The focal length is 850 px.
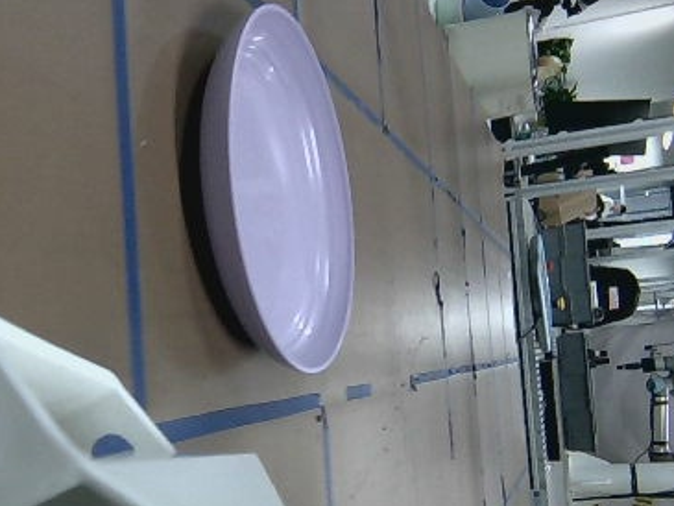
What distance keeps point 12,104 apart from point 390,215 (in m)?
0.56

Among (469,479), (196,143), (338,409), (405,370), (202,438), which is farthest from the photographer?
(469,479)

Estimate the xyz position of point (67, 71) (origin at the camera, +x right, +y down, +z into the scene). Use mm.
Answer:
(-99, -67, 312)

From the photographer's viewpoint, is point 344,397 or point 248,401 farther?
point 344,397

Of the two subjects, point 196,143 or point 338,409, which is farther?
point 338,409

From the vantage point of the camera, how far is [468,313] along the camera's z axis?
124.2 cm

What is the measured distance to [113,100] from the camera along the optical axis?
341mm

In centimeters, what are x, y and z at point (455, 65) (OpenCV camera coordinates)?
(18.0, -28.7, 135.7)

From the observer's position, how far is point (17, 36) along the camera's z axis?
0.933 feet

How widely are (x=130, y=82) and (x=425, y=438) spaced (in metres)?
0.61

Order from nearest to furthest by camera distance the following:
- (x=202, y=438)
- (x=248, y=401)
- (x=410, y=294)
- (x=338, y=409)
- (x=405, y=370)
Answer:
(x=202, y=438) < (x=248, y=401) < (x=338, y=409) < (x=405, y=370) < (x=410, y=294)

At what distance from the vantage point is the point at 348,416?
0.61 m

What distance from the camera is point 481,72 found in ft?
5.23

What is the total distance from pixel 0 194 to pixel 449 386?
2.727 ft

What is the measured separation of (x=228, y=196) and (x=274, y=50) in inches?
5.80

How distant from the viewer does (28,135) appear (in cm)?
28.5

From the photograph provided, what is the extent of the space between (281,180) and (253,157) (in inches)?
1.58

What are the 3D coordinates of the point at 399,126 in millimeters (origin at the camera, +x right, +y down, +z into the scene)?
(64, -130, 905)

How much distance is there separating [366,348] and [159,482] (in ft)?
1.78

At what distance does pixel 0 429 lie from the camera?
135 mm

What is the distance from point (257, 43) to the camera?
471 millimetres

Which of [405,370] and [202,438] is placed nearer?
[202,438]

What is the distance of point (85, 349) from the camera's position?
30.2 centimetres
